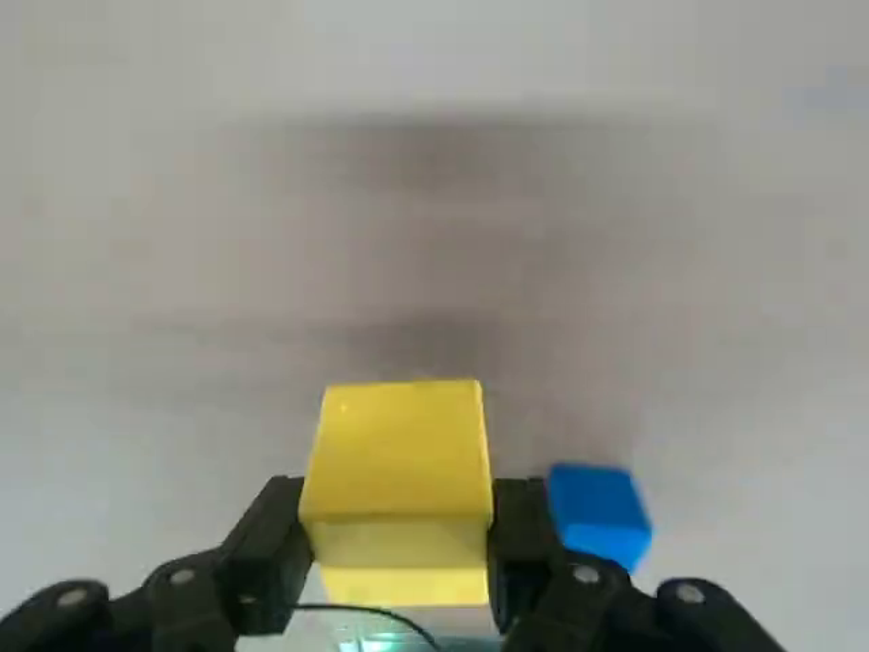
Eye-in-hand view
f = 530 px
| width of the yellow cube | 1.8 inches |
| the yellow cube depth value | 5.1 inches |
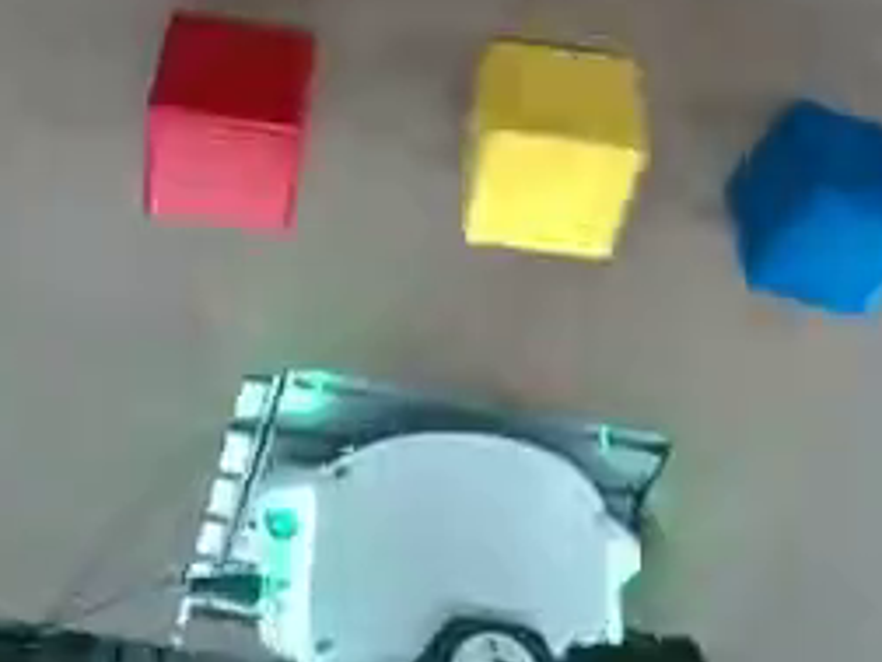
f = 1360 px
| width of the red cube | 1.9 inches |
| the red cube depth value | 16.3 inches |
